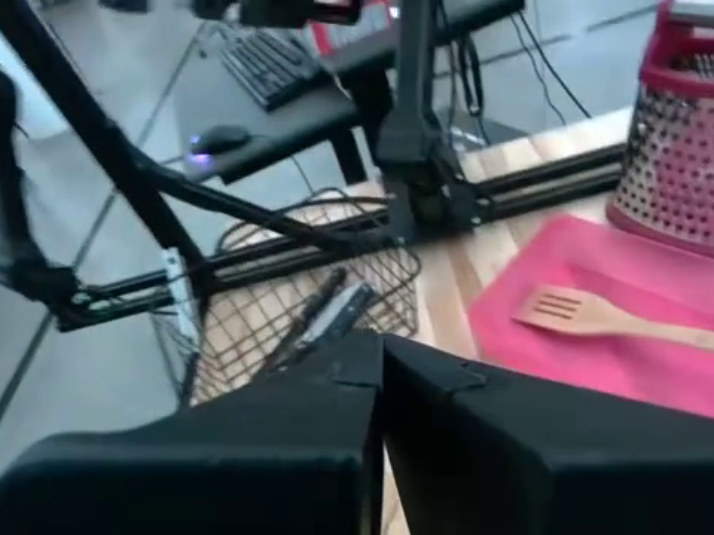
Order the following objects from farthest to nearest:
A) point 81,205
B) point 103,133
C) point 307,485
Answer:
point 81,205 > point 103,133 > point 307,485

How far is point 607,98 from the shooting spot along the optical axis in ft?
7.659

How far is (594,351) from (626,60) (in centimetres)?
258.2

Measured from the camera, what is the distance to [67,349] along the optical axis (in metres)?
2.167

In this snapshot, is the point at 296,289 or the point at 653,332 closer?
the point at 653,332

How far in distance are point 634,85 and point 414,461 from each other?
9.090ft

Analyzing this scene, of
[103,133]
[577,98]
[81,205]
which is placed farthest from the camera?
[81,205]

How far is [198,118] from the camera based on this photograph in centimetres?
111.8

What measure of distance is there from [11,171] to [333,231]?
1.507 ft

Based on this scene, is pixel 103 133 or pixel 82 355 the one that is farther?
pixel 82 355

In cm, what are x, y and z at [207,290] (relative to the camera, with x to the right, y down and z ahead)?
(-23.5, 3.6, 74.6)

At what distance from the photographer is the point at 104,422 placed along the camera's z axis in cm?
179.6

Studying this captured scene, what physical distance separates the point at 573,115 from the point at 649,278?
80.50 inches

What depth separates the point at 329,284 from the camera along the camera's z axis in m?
0.680

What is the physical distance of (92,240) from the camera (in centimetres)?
282.2

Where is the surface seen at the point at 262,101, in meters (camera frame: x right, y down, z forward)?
(-0.205, -0.359, 1.034)

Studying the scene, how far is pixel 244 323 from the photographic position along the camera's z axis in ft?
2.260

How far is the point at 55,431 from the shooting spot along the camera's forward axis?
1.834 meters

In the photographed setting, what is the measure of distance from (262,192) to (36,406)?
1344 millimetres

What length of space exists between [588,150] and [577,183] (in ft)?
0.303

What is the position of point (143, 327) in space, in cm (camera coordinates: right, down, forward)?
(-96.4, 27.1, 213.0)

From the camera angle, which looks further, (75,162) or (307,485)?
(75,162)

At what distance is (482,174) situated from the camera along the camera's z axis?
2.522ft
